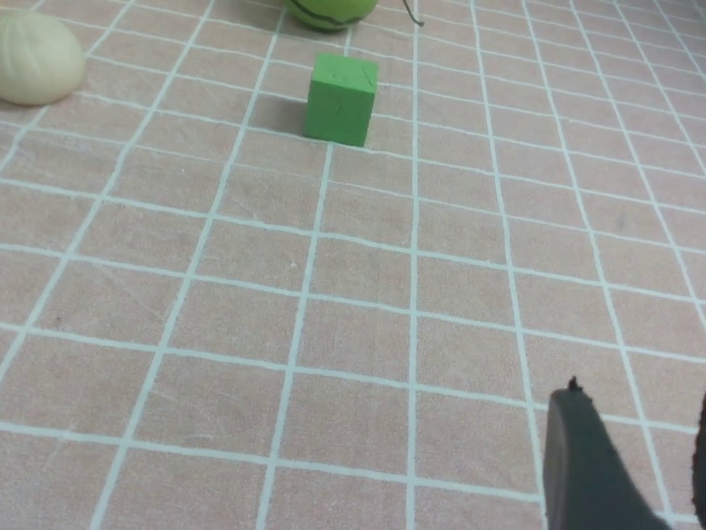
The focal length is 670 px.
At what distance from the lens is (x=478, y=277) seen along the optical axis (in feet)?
1.019

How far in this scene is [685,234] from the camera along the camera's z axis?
0.363 m

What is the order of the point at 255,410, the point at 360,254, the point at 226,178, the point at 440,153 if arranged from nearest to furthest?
1. the point at 255,410
2. the point at 360,254
3. the point at 226,178
4. the point at 440,153

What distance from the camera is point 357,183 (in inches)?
13.67

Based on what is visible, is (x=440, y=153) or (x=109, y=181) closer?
(x=109, y=181)

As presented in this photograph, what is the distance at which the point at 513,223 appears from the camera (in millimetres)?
345

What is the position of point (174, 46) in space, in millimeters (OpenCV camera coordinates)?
(-109, -133, 418)

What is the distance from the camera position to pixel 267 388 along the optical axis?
0.246 meters

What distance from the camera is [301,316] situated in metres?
0.275

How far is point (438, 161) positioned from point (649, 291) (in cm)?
13.2

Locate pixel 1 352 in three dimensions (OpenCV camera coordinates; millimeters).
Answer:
(-122, 31, 239)

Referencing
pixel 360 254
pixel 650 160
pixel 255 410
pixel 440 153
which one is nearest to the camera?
pixel 255 410

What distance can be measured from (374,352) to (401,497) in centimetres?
6.2

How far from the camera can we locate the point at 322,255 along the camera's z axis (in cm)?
30.4

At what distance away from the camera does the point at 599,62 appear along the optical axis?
51.8 centimetres

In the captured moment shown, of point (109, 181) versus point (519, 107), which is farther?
point (519, 107)

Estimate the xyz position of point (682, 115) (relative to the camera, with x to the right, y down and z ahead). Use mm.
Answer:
(235, -106, 470)

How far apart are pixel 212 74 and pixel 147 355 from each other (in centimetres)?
21.2

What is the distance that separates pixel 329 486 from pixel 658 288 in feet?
0.656

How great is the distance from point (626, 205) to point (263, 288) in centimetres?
21.9

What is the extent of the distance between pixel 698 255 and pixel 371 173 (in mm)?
180

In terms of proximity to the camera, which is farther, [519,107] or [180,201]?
[519,107]

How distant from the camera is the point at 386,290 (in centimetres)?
29.4
